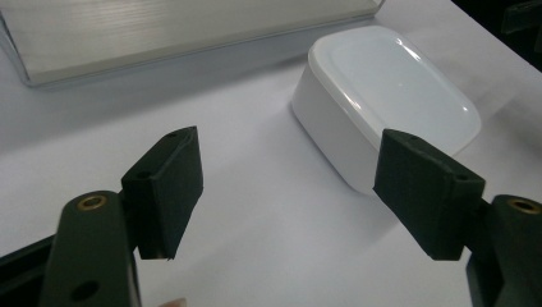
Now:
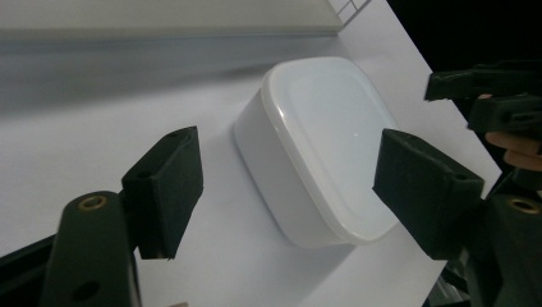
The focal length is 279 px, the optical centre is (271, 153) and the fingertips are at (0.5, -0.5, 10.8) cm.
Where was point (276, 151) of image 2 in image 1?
[330, 109]
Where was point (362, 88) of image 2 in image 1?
[403, 47]
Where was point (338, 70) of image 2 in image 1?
[376, 35]
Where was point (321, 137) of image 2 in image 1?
[368, 89]
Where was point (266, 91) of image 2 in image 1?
[312, 60]
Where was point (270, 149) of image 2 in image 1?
[324, 109]
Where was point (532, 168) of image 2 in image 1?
out of view
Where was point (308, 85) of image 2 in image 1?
[349, 50]
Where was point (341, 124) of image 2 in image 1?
[386, 78]
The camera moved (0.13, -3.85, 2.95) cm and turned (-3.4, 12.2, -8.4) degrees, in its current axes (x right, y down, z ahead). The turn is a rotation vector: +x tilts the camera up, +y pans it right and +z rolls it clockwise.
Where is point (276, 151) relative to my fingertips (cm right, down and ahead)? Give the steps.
Same point in image 1: (330, 109)
Lens distortion: small
Corrected for the turn = (330, 109) rotated by (3.4, -12.2, 8.4) degrees = (277, 98)
Disparity in y = 98 − 151 = -53 px
Pixels from centre = 98 − 153 = -55 px
Depth = (focal length × move down − pixels from centre × move ahead) ÷ disparity = (279 × (-3.85) − (-55) × 2.95) ÷ (-53) = (-1074.15 − (-162.25)) ÷ (-53) = -911.9 ÷ (-53) = 17.2 cm
Right of the camera = (x − centre x) × depth ÷ focal length = (276 − 271) × 17.2 ÷ 279 = 0.3 cm
Down from the camera = (y − centre y) × depth ÷ focal length = (151 − 153) × 17.2 ÷ 279 = -0.1 cm
Offset = (right, down, depth) − fingertips = (0.3, -0.1, 17.2) − (0.5, -0.5, 10.8) = (-0.2, 0.4, 6.4) cm
Between the fingers? no
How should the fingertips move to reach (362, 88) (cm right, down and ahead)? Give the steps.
Same point in image 1: (403, 47)
Lens distortion: small
Corrected for the turn = (403, 47) rotated by (3.4, -12.2, 8.4) degrees = (352, 52)
Disparity in y = 52 − 88 = -36 px
Pixels from centre = 52 − 153 = -101 px
Depth = (focal length × move down − pixels from centre × move ahead) ÷ disparity = (279 × (-3.85) − (-101) × 2.95) ÷ (-36) = (-1074.15 − (-297.95)) ÷ (-36) = -776.2 ÷ (-36) = 21.6 cm
Right of the camera = (x − centre x) × depth ÷ focal length = (362 − 271) × 21.6 ÷ 279 = 7.0 cm
Down from the camera = (y − centre y) × depth ÷ focal length = (88 − 153) × 21.6 ÷ 279 = -5.0 cm
Offset = (right, down, depth) − fingertips = (7.0, -5.0, 21.6) − (0.5, -0.5, 10.8) = (6.5, -4.5, 10.8) cm
Between the fingers? no
